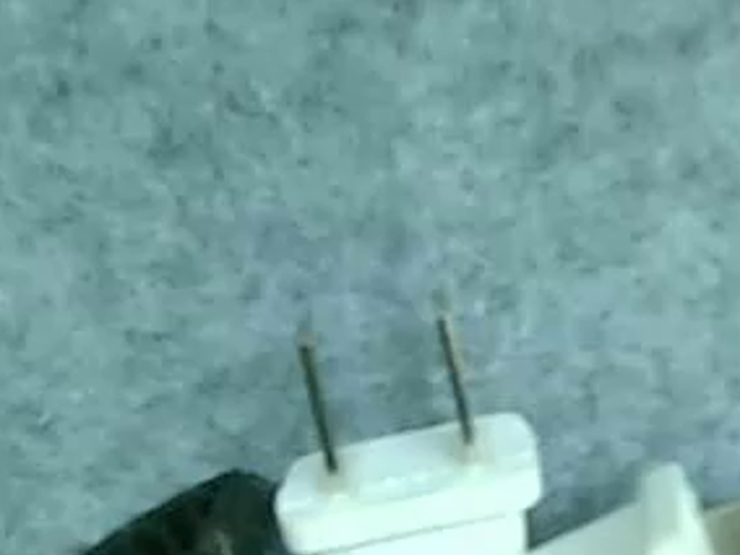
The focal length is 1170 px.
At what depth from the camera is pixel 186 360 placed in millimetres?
110

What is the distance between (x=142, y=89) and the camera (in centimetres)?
10.7

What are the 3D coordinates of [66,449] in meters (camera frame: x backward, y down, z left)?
(-0.112, 0.016, 0.029)

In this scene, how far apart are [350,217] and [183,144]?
1.7 centimetres

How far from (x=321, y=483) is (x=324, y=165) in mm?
30

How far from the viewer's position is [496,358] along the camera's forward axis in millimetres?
112

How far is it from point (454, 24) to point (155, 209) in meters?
0.03

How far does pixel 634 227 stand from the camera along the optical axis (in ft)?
0.36

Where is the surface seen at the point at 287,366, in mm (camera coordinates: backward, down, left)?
(-111, 8, 8)

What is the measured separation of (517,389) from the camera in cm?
11.3

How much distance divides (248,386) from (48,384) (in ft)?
0.06

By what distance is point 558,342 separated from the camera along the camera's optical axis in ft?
0.37

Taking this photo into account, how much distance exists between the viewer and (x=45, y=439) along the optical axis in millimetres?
111

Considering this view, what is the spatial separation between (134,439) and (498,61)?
0.05 metres

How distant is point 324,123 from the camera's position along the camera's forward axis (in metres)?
0.11

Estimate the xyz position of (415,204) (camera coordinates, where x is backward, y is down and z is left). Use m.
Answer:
(-0.109, -0.007, -0.004)

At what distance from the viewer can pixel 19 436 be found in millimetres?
111

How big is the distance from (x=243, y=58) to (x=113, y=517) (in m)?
0.04
